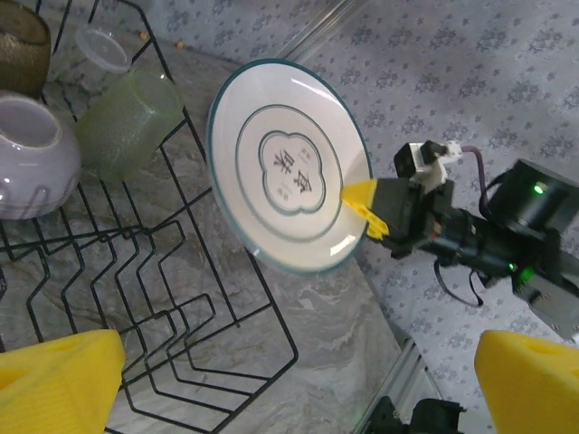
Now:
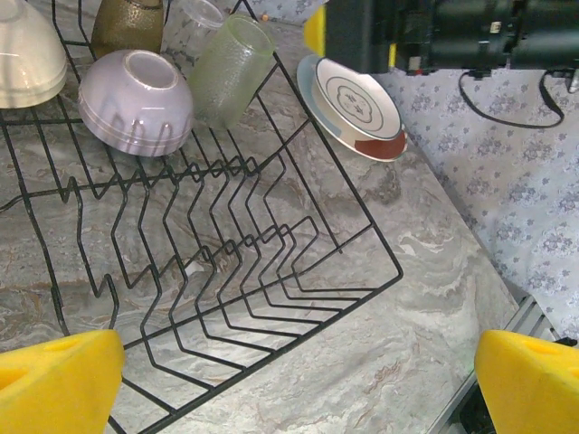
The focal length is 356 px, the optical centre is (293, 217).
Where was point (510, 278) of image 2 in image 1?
[396, 321]
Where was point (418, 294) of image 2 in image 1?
[313, 351]
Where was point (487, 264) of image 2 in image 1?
[377, 311]
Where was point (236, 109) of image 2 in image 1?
[133, 166]
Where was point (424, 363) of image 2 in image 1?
[314, 424]
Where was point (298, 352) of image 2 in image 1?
out of view
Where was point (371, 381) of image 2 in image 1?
out of view
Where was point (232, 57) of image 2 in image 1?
[132, 115]
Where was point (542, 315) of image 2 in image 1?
[419, 355]
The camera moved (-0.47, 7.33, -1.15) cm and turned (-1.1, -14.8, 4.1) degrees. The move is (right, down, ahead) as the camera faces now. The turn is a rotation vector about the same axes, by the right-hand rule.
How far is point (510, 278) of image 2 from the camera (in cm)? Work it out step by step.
In image 1: (396, 321)
Lens distortion: small
With the camera's turn undone = (396, 321) rotated by (1.1, 14.8, -4.1) degrees = (514, 314)
Shift in y = 314 - 278 = 36 px
Pixels from centre = 314 - 217 = 97 px
Depth = (focal length * move down - pixels from centre * move ahead) / shift = (356 * 7.33 - 97 * (-1.15)) / 36 = (2609.48 - (-111.55)) / 36 = 2721.03 / 36 = 75.6 cm
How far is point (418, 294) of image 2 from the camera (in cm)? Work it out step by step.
In image 1: (313, 351)
Lens distortion: small
With the camera's turn undone = (313, 351) rotated by (1.1, 14.8, -4.1) degrees = (418, 345)
Shift in y = 345 - 294 = 51 px
Pixels from centre = 345 - 217 = 128 px
Depth = (focal length * move down - pixels from centre * move ahead) / shift = (356 * 7.33 - 128 * (-1.15)) / 51 = (2609.48 - (-147.2)) / 51 = 2756.68 / 51 = 54.1 cm
